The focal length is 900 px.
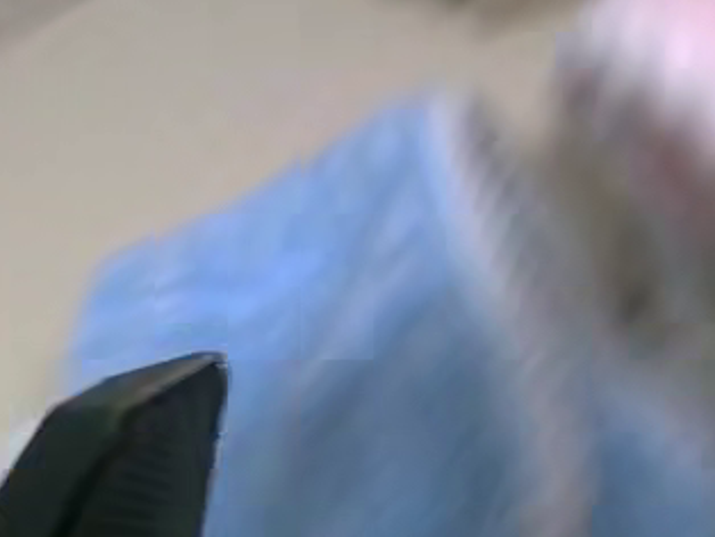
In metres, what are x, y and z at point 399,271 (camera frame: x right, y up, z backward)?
(0.011, -0.001, -0.216)

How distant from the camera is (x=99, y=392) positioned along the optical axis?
85mm

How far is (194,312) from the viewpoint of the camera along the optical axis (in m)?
0.237

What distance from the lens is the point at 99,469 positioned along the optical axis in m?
0.070

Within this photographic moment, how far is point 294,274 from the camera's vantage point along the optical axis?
232 mm

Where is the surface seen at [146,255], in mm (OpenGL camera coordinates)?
(-58, 3, -260)

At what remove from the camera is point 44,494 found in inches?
2.65

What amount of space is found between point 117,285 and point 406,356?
3.88 inches

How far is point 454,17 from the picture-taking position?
28.7cm

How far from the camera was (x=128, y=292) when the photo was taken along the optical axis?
0.252 m

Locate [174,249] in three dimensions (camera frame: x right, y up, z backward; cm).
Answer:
(-5.0, 0.5, -25.6)

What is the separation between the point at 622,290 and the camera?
7.46 inches

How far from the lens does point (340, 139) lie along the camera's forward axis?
264 mm
